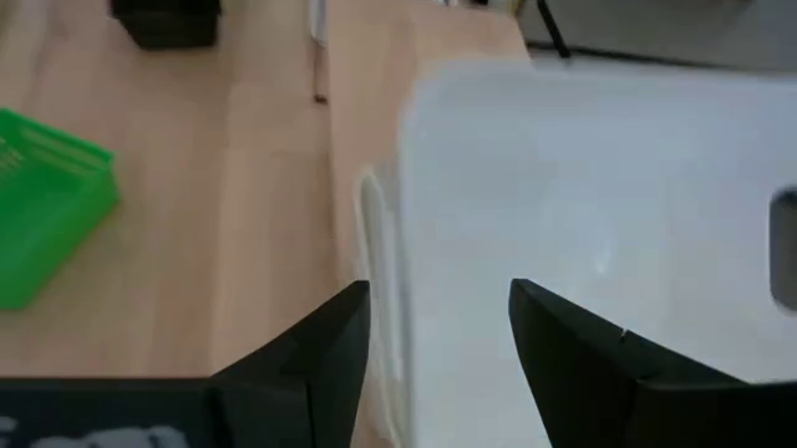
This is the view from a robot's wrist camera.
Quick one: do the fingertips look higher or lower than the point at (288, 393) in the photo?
higher
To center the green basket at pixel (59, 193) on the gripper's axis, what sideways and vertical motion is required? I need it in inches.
left 13.1 inches; down 1.9 inches
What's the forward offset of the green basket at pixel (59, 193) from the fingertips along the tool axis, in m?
0.264 metres
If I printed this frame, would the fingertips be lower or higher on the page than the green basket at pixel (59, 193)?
lower
